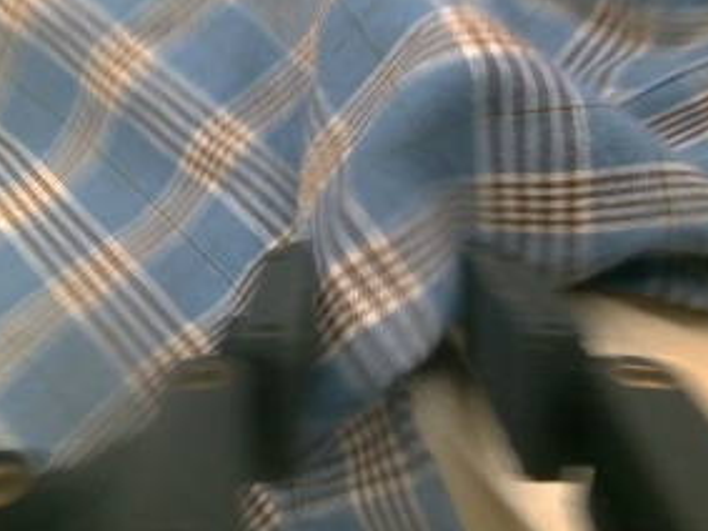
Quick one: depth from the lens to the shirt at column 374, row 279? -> About 88 mm.
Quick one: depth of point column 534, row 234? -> About 97 mm.
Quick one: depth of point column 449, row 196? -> About 95 mm.
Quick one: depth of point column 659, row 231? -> About 98 mm.
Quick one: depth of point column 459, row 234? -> About 96 mm.
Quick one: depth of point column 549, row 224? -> About 96 mm.
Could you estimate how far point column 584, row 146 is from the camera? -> Point column 584, row 146 sits about 92 mm away.
